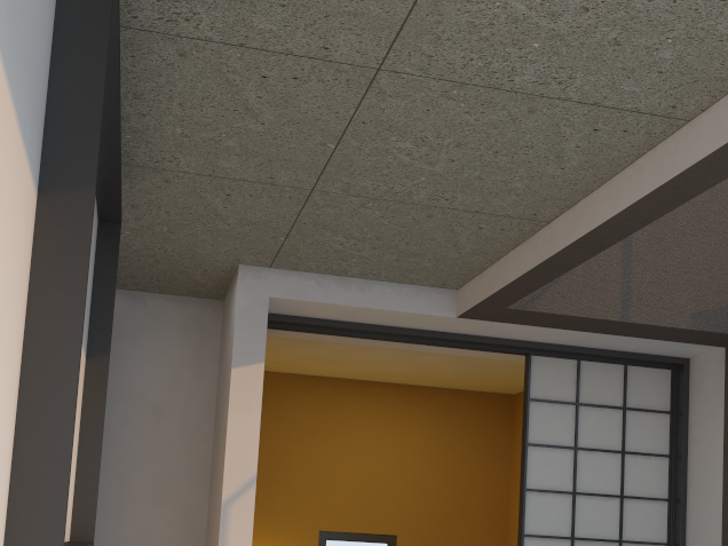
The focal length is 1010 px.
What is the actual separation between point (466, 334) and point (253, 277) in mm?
1304

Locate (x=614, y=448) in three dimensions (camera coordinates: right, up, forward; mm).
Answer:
(1465, -1017, 5831)

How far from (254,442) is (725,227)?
2.72 m

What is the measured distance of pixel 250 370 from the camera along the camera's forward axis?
4.98m

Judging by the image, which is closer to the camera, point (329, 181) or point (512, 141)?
point (512, 141)

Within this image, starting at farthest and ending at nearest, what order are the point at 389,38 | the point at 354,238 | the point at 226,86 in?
the point at 354,238
the point at 226,86
the point at 389,38

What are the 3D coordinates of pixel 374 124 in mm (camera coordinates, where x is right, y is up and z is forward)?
(35, 471, 3375)

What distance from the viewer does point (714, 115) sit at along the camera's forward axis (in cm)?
308

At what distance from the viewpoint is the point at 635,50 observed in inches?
111

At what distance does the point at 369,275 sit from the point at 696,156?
2.26m

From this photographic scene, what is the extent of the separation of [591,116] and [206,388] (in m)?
3.17

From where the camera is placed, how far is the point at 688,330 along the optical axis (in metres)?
5.27

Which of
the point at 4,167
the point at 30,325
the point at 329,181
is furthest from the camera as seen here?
the point at 329,181

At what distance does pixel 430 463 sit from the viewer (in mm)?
8325

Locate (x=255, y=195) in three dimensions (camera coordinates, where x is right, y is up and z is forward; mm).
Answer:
(-428, 301, 4100)

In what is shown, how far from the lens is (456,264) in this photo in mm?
4882

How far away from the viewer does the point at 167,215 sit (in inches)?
174

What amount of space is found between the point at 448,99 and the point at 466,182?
0.70 m

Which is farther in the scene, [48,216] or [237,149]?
[237,149]

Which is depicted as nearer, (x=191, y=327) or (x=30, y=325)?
(x=30, y=325)

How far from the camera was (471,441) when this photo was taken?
845cm

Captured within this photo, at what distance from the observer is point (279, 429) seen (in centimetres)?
811

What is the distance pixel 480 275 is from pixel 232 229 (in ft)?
4.10
